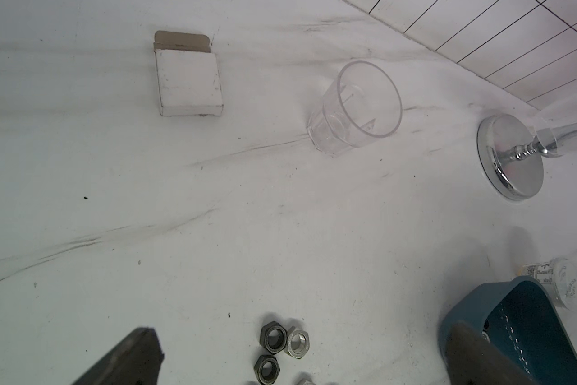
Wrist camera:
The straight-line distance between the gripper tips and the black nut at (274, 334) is 232 mm.
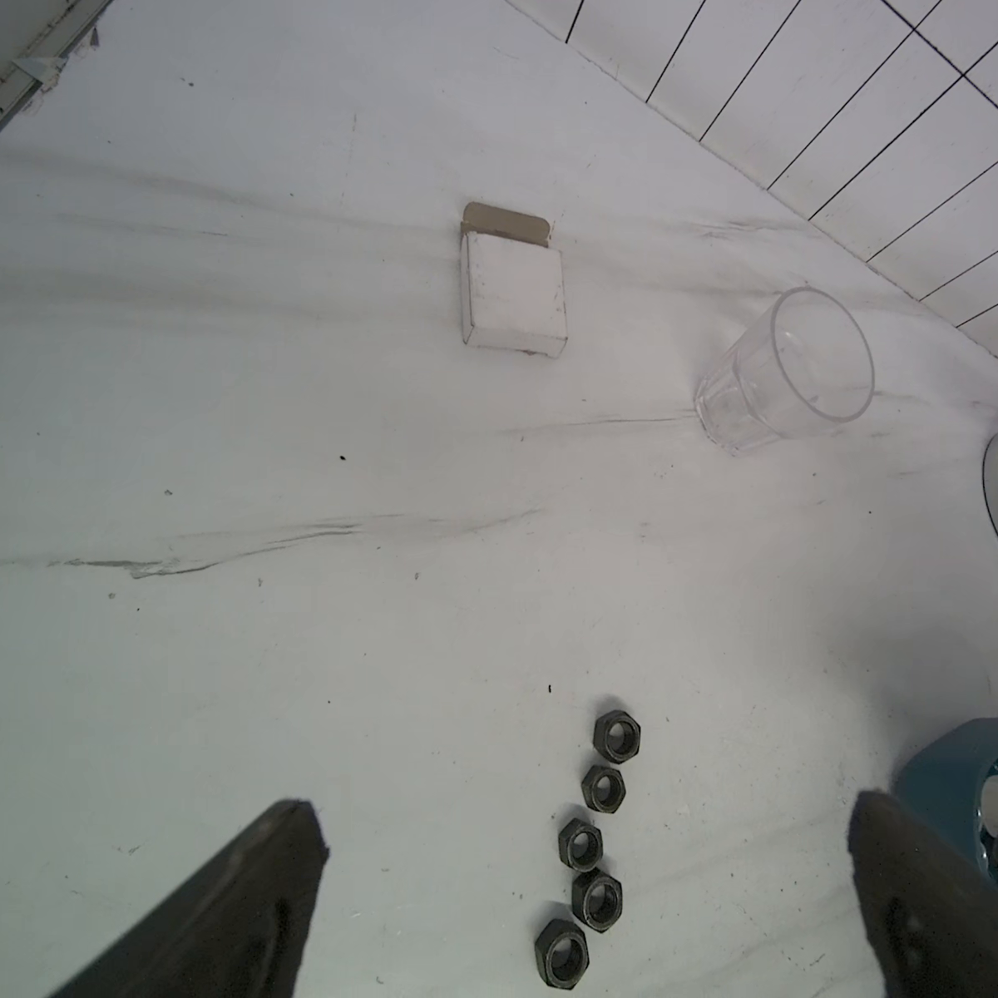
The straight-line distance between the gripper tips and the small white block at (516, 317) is 288 mm.
